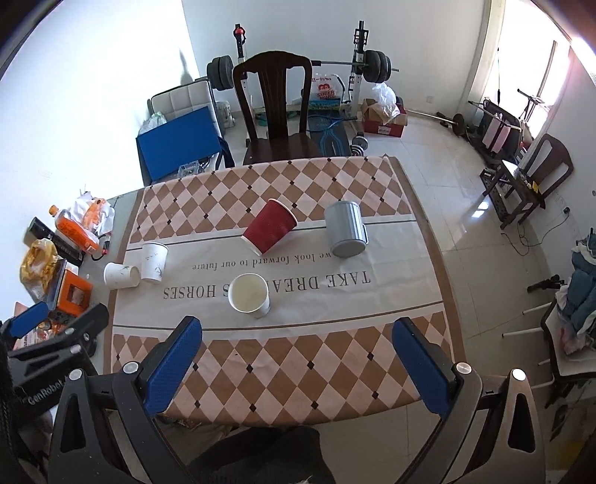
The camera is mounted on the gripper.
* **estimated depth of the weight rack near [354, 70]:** 1.544 m
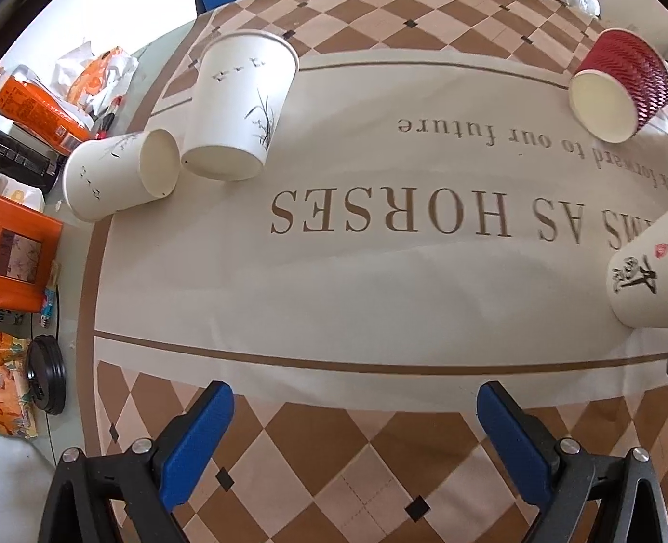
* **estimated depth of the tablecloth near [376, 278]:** 0.159 m
